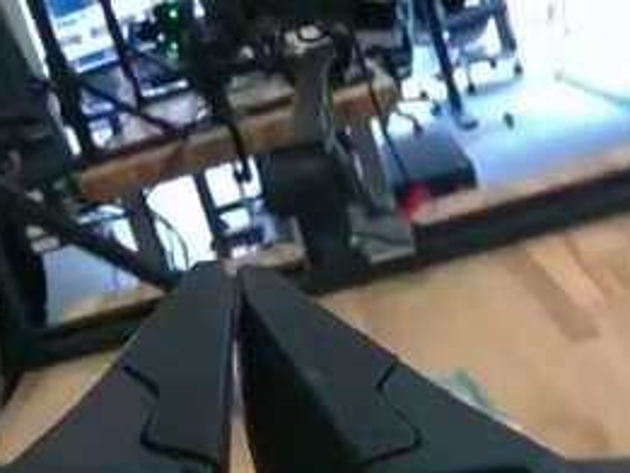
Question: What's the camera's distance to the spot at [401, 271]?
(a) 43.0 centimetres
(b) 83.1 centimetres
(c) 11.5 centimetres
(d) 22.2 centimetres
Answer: (b) 83.1 centimetres

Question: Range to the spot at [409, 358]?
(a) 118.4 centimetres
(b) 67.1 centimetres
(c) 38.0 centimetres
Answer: (b) 67.1 centimetres

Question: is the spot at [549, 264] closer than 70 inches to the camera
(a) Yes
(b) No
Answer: (a) Yes

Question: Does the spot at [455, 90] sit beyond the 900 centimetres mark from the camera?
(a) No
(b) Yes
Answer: (a) No

